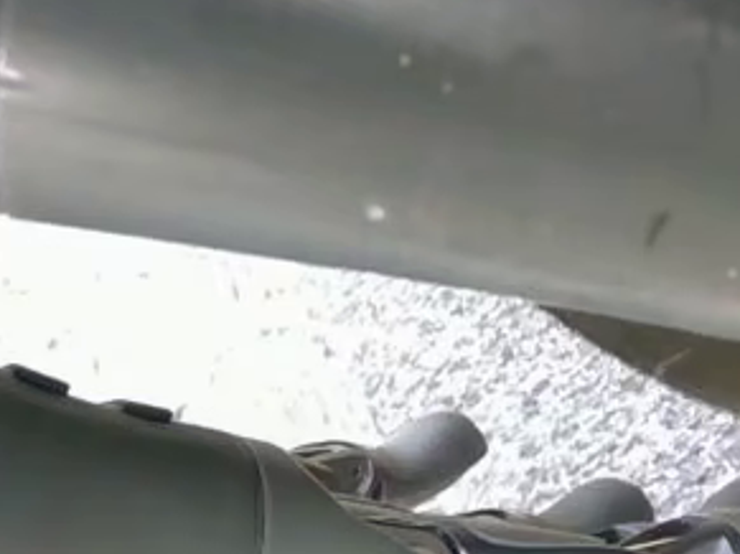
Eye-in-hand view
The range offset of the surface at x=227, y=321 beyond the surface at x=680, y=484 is 224 mm.
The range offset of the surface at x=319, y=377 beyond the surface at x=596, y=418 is 138 mm.
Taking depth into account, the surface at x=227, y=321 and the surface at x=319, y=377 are 95 mm apart.
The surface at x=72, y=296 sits 971 mm from the camera.
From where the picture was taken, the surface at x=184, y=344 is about 896 mm away.
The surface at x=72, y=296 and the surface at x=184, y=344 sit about 130 mm from each other.
